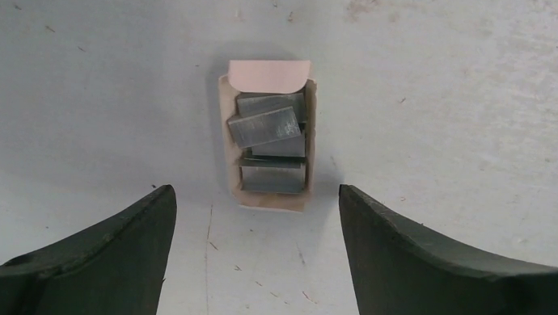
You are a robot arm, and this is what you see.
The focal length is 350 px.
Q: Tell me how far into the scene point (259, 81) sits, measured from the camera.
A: 12.0 cm
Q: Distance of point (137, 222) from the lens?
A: 9.9 cm
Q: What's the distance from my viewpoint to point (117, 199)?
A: 18.3 cm
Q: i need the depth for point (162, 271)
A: 12.4 cm
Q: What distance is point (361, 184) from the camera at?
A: 15.4 cm
